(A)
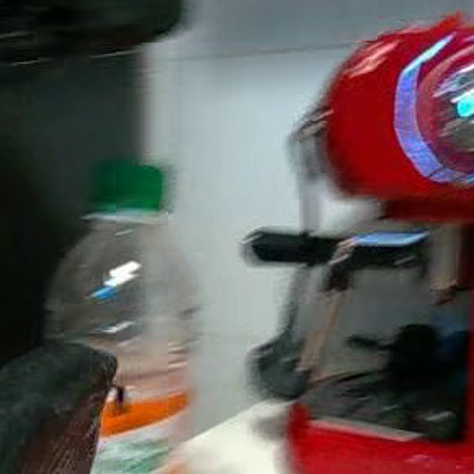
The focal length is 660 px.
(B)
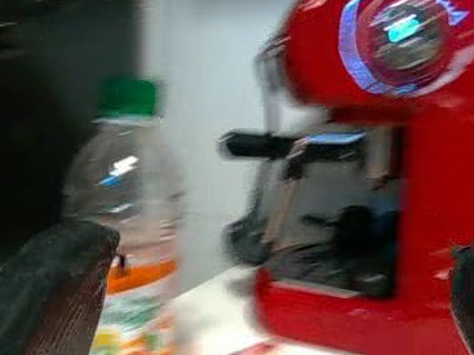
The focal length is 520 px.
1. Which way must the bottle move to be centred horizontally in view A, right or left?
Right.
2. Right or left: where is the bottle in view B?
Left.
